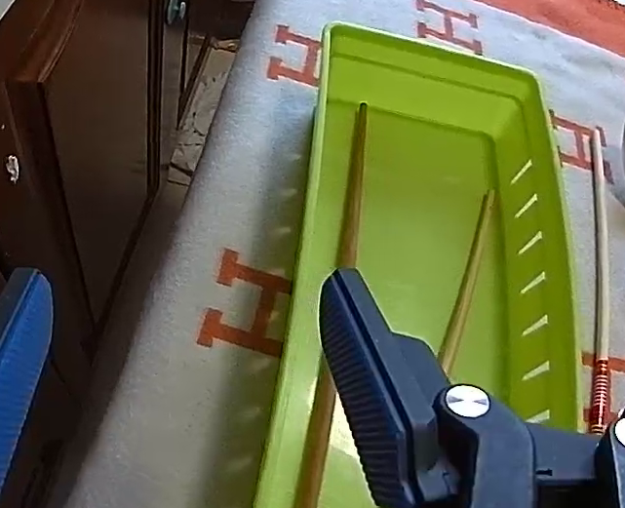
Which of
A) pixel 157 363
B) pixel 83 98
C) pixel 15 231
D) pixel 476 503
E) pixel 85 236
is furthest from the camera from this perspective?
pixel 85 236

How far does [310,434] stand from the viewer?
228 mm

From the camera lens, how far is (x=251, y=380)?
235 millimetres

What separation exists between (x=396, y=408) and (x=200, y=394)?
0.510ft

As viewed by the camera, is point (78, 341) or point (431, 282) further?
point (78, 341)

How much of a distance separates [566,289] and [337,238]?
0.344 ft

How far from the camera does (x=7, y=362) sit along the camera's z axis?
0.09 metres

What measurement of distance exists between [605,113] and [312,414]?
28.2 centimetres

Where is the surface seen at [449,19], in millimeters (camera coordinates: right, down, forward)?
(97, -149, 371)

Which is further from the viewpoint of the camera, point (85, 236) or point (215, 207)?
point (85, 236)

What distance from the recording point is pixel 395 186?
293 millimetres

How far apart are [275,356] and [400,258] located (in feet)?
0.24

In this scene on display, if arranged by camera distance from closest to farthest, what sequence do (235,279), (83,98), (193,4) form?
(235,279) < (83,98) < (193,4)

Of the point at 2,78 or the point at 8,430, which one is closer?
the point at 8,430

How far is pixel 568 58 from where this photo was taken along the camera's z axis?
383 mm

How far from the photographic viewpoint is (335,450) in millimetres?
229

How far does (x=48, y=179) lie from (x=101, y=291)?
30.8 centimetres

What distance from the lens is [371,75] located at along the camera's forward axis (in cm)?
29.7

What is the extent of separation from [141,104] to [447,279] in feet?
1.52

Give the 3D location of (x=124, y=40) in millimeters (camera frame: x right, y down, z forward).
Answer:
(-166, -189, 491)

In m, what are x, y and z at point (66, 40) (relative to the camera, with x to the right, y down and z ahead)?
(-0.162, -0.140, 0.356)

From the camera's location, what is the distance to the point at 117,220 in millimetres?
663

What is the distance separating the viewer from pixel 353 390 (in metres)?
0.10
